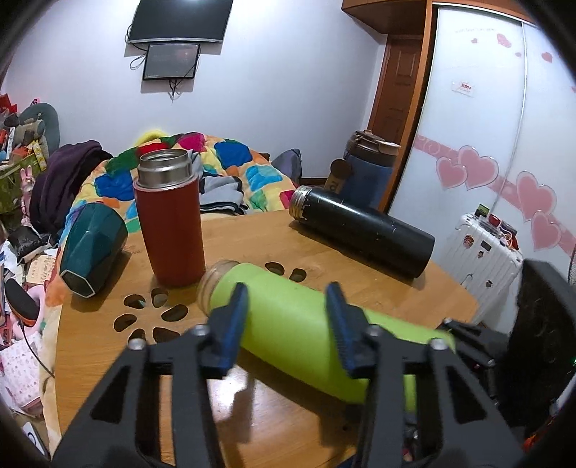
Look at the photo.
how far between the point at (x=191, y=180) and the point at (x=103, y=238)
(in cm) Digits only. 12.5
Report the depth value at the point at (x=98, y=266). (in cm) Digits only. 15.9
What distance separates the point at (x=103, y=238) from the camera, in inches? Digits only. 6.8
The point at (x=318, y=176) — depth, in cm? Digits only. 245.6
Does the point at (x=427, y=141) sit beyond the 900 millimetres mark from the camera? yep
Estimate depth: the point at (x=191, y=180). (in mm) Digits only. 165
